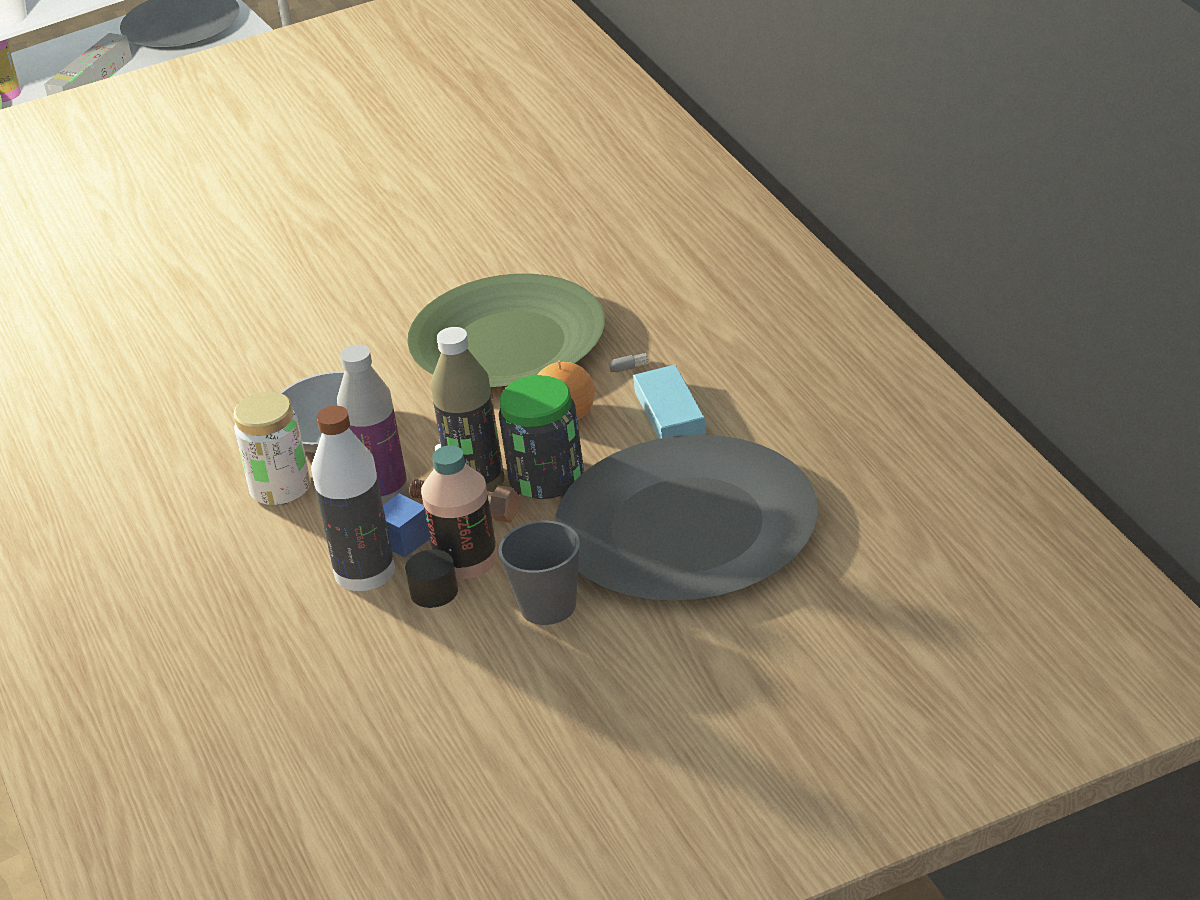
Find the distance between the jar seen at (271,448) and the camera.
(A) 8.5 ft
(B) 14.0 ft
A
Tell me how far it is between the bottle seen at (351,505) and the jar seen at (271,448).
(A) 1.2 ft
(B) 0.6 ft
B
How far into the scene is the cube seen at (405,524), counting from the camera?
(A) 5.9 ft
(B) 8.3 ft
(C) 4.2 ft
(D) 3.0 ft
B
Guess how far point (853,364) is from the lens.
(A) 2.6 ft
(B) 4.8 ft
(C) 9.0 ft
C
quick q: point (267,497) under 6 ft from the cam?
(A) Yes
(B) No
B
